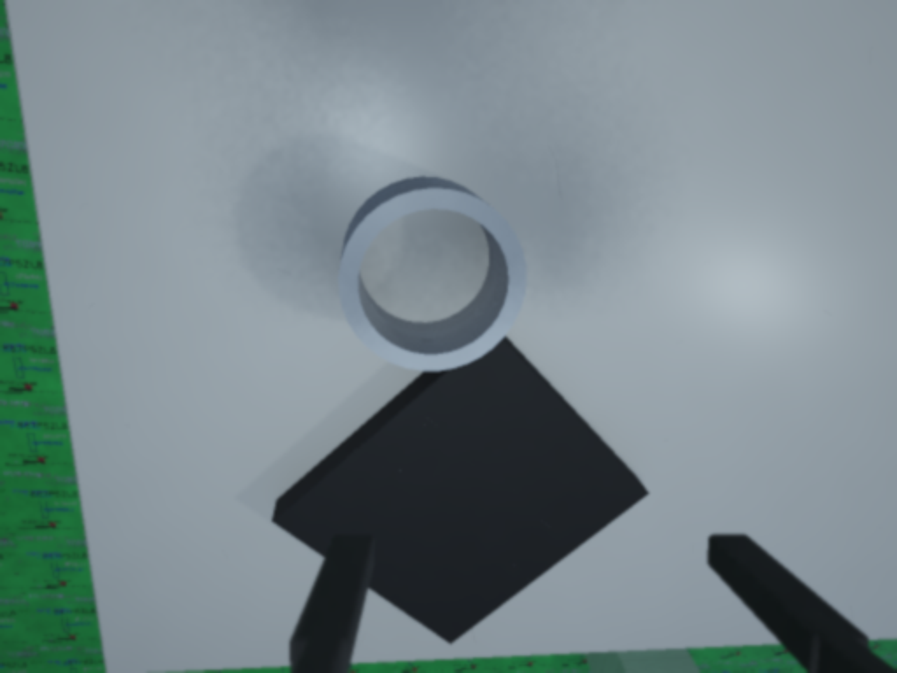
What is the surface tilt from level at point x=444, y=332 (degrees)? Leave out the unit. 90
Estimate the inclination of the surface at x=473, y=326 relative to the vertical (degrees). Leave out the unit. 0
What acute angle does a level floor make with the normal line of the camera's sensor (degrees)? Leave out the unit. 66
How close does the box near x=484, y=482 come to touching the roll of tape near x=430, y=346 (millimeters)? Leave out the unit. 4
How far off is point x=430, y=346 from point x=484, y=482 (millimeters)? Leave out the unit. 112
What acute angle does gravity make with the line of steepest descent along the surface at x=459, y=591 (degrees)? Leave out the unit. 90
